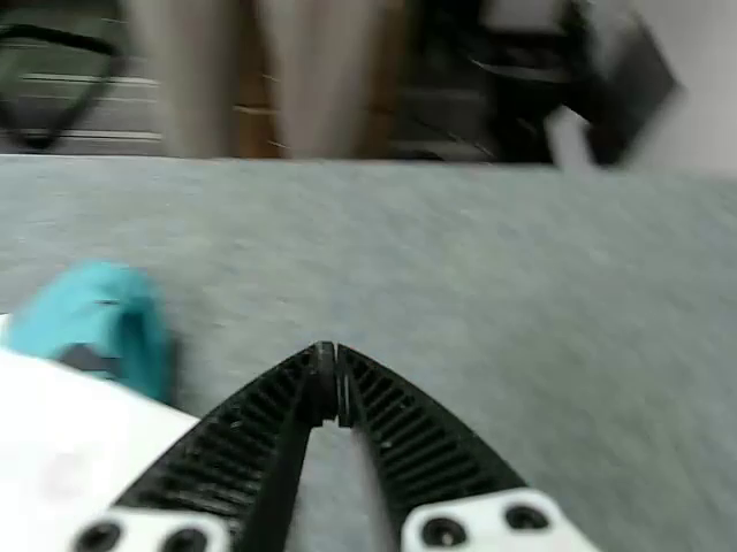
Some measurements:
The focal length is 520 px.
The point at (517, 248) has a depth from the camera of 18.5 in.
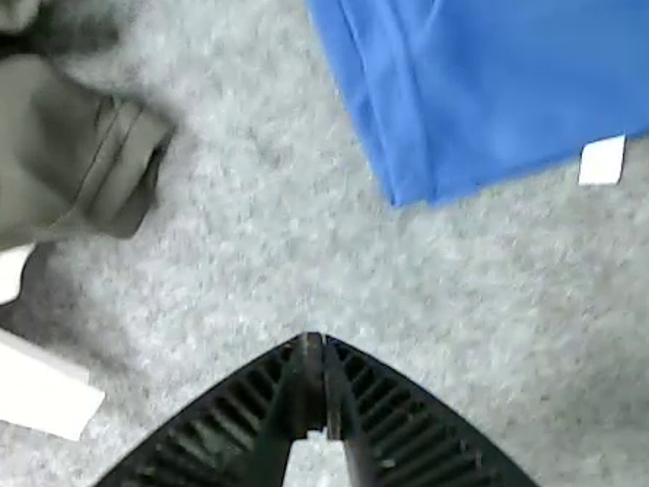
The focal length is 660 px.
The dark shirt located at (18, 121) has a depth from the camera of 8.4 in.
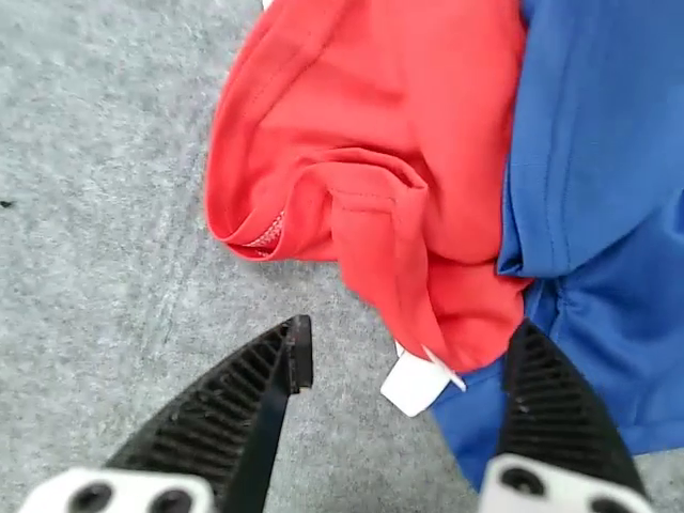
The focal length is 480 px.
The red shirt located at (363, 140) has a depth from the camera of 7.3 in.
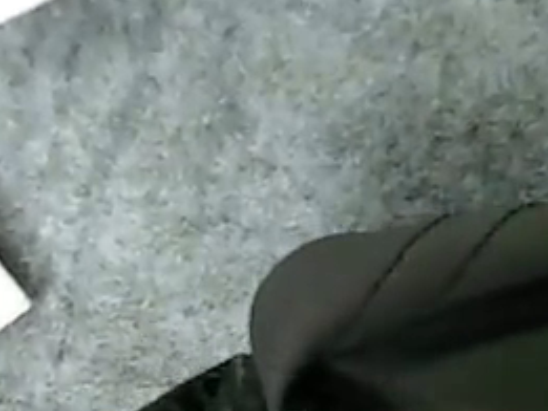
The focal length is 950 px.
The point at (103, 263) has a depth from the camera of 6.0 in.
